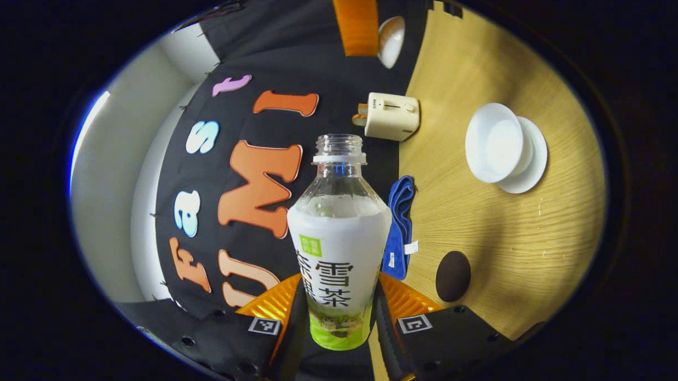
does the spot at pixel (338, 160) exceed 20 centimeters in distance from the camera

no

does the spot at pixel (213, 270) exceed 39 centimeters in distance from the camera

yes

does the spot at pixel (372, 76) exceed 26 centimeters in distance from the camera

yes

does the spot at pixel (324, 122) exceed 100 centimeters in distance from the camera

no

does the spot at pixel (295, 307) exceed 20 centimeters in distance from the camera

no

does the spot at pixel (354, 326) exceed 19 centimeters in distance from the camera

no

